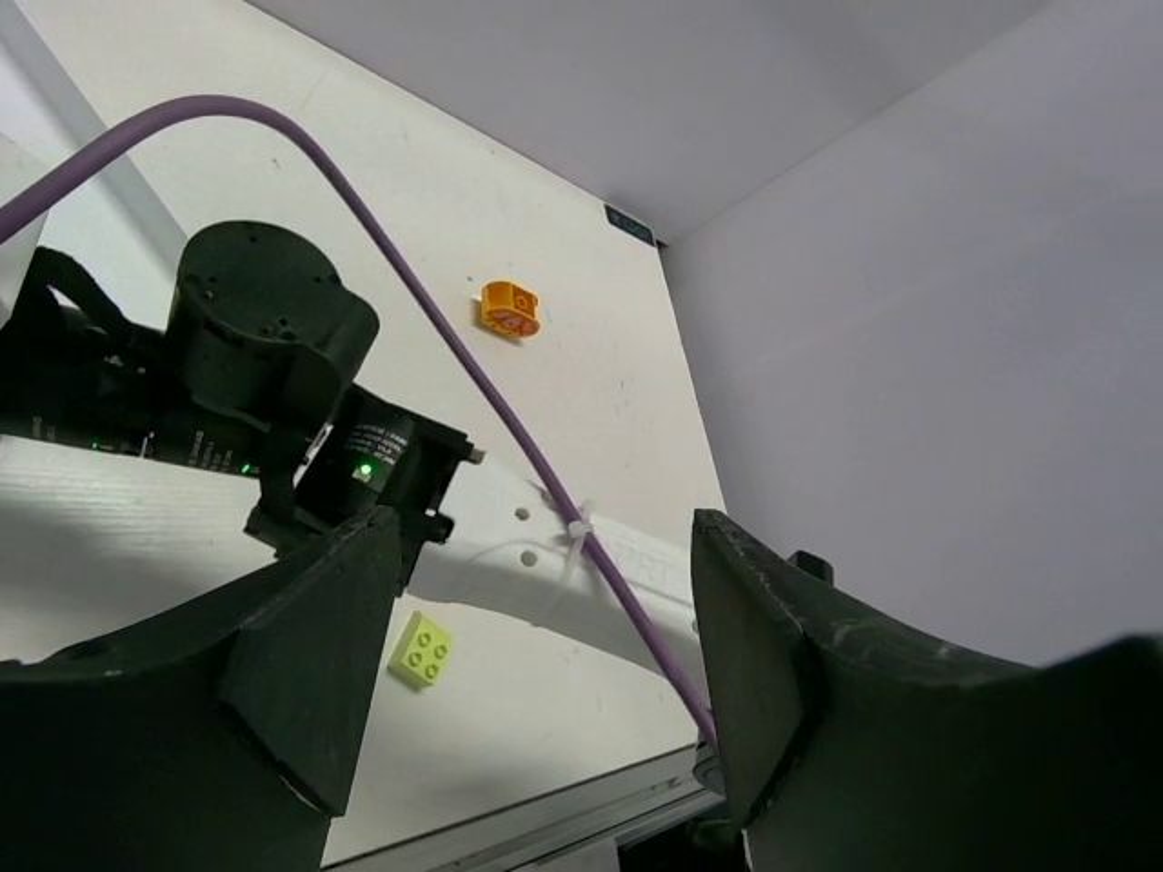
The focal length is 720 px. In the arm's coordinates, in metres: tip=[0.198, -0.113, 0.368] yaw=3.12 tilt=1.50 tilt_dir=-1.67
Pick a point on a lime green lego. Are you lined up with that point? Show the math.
Lime green lego: at (418, 662)
Where the gripper would land, going straight down: (46, 739)
Gap right in the picture ≈ 0.199 m
Gap up in the picture ≈ 0.077 m
Picture right, in the arm's axes = (cos(yaw), sin(yaw)) = (cos(3.12), sin(3.12)) = (-1.000, 0.022)
Picture up, in the arm's axes = (-sin(yaw), cos(yaw)) = (-0.022, -1.000)
Move = gap right × picture right + gap up × picture up = 0.199 × (-1.000, 0.022) + 0.077 × (-0.022, -1.000) = (-0.201, -0.073) m
Target = tip + move = (0.198, -0.113) + (-0.201, -0.073) = (-0.003, -0.186) m
Length of the move = √((-0.201)² + (-0.073)²) = 0.214 m
Lined up (within 0.02 m)? 0.214 ≥ 0.02, so no
